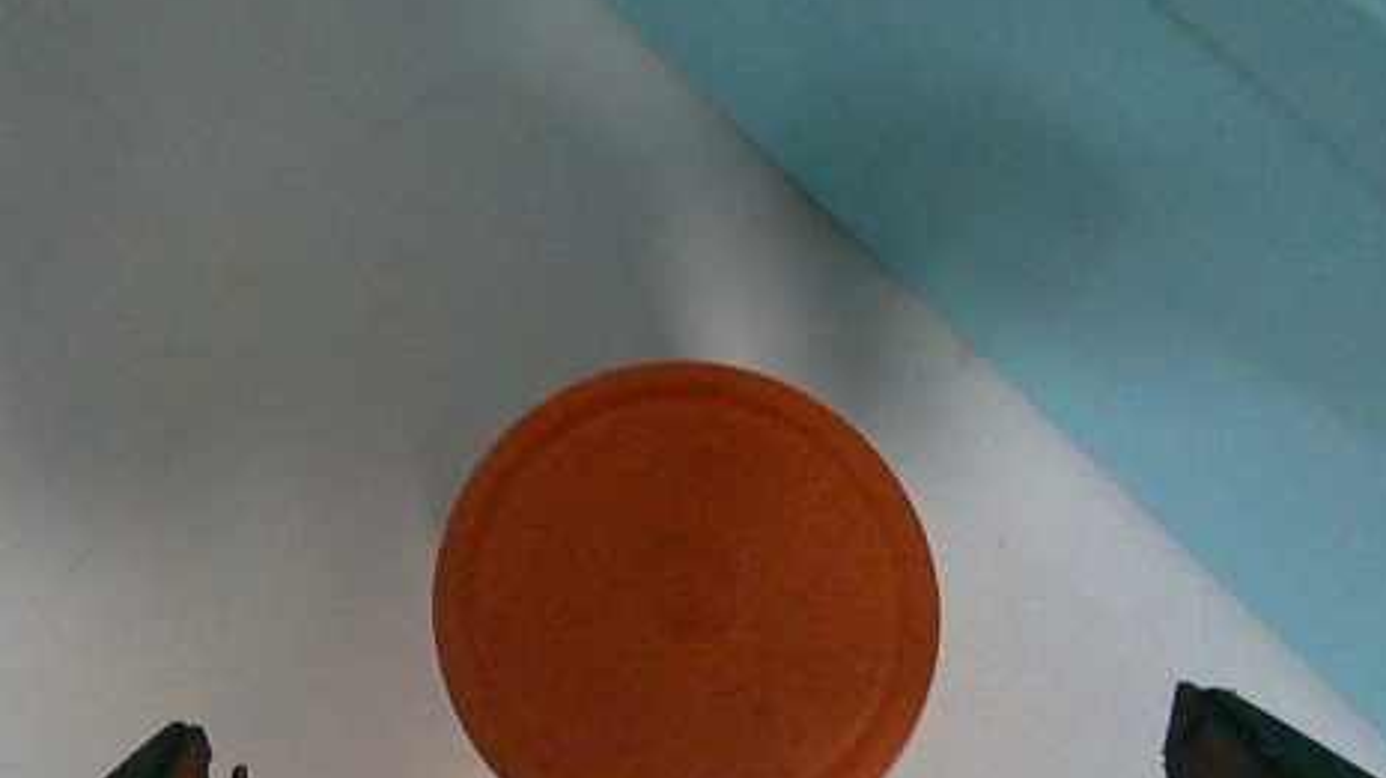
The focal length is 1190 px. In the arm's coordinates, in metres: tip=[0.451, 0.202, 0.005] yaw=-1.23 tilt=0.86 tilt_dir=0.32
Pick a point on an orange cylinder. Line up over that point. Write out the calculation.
Orange cylinder: at (687, 609)
Where the gripper would land: (634, 739)
Offset right in the image ≈ 0.005 m
Offset up in the image ≈ 0.011 m
Image right, in the arm's axes = (cos(yaw), sin(yaw)) = (cos(-1.23), sin(-1.23)) = (0.334, -0.942)
Image up, in the arm's axes = (-sin(yaw), cos(yaw)) = (0.942, 0.334)
Move = offset right · image right + offset up · image up = 0.005 · (0.334, -0.942) + 0.011 · (0.942, 0.334) = (0.012, -0.001) m
Goal = tip + move = (0.451, 0.202) + (0.012, -0.001) = (0.463, 0.201) m
Distance to move = √(0.012² + (-0.001)²) = 0.012 m
Lined up before the move (within 0.02 m)? 0.012 < 0.02, so yes
